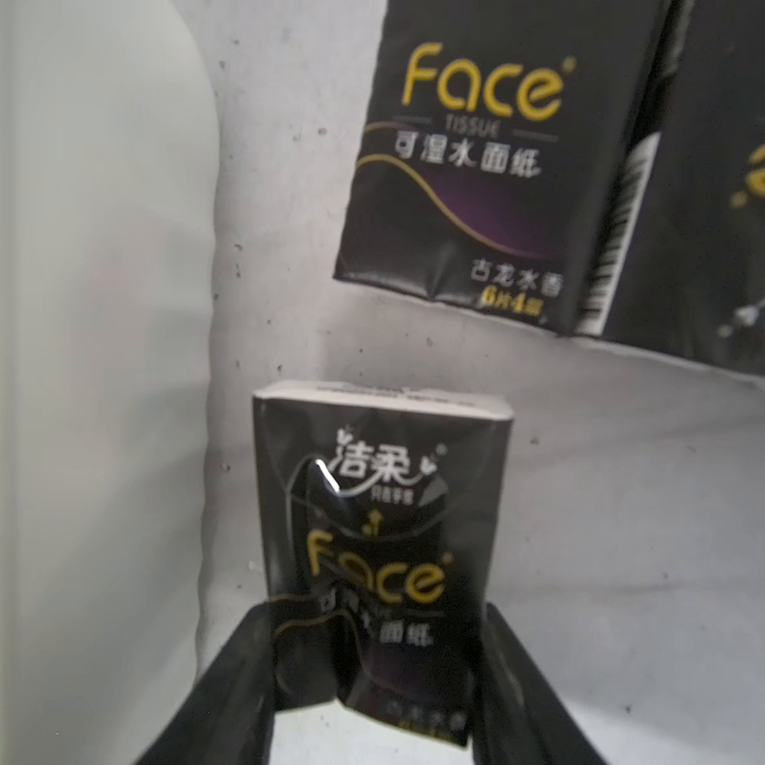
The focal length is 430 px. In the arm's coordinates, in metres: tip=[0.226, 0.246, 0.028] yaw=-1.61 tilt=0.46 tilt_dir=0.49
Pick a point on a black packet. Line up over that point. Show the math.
Black packet: pixel (377, 504)
Where the gripper would land: (377, 628)
Error right in the picture ≈ 0.004 m
Error up in the picture ≈ 0.032 m
Picture right, in the arm's axes = (cos(yaw), sin(yaw)) = (cos(-1.61), sin(-1.61)) = (-0.039, -0.999)
Picture up, in the arm's axes = (-sin(yaw), cos(yaw)) = (0.999, -0.039)
Move = error right × picture right + error up × picture up = 0.004 × (-0.039, -0.999) + 0.032 × (0.999, -0.039) = (0.032, -0.005) m
Target = tip + move = (0.226, 0.246) + (0.032, -0.005) = (0.258, 0.241) m
Distance to move = √(0.032² + (-0.005)²) = 0.032 m
Lined up before the move (within 0.02 m)? 0.032 ≥ 0.02, so no
